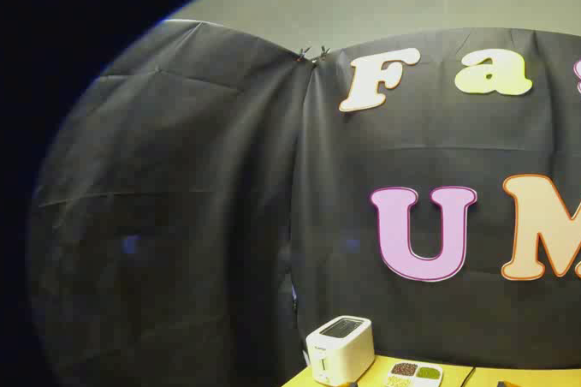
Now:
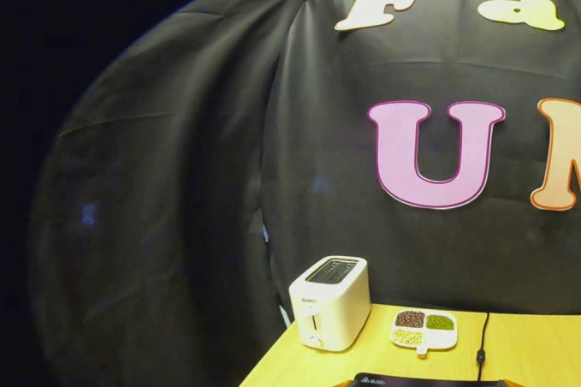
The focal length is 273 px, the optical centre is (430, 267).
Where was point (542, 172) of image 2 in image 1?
[511, 247]
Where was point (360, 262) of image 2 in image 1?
[365, 322]
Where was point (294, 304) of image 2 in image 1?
[309, 350]
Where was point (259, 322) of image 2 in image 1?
[284, 363]
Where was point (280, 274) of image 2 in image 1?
[304, 327]
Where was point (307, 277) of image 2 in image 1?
[321, 331]
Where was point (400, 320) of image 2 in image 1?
[395, 369]
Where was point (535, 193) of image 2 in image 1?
[505, 266]
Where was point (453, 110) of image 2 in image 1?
[434, 195]
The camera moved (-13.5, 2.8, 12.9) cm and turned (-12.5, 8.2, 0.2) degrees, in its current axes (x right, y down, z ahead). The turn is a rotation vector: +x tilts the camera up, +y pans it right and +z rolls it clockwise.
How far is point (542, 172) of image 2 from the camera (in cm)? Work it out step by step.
In image 1: (511, 247)
Lens distortion: too large to triangulate
Depth ≈ 54.6 cm
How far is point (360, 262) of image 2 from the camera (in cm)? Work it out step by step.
In image 1: (365, 322)
Lens distortion: too large to triangulate
Depth ≈ 63.7 cm
